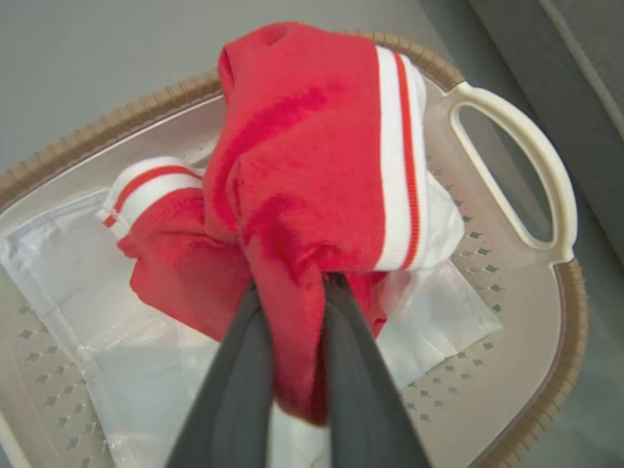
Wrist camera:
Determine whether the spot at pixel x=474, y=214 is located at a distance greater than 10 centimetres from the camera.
yes
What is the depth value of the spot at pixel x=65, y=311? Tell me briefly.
The distance between the lens and the spot at pixel x=65, y=311 is 16.9 centimetres.
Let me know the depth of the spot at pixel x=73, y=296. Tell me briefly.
From the lens, the spot at pixel x=73, y=296 is about 17.1 centimetres away.
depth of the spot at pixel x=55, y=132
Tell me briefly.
The camera is separated from the spot at pixel x=55, y=132 by 27.1 centimetres.
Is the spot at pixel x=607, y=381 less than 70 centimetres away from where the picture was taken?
yes
